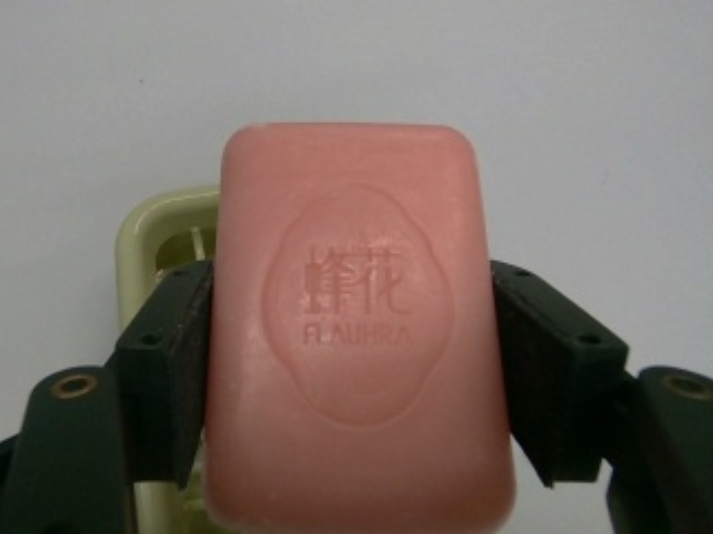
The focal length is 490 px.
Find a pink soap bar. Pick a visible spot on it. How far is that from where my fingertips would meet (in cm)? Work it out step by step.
Where the fingertips would meet: at (335, 299), depth ≈ 11.4 cm
Pink soap bar: at (357, 439), depth ≈ 7.5 cm
Ahead = object depth − fingertip depth = 7.5 − 11.4 = -3.9 cm
Right of the fingertips ≈ 0.0 cm
Down from the fingertips ≈ 1.9 cm
Total distance = √(ahead² + right² + down²) = √((-3.9)² + 0.0² + 1.9²) = 4.3 cm
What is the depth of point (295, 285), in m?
0.081
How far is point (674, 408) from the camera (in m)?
0.061
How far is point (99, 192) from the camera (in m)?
0.195
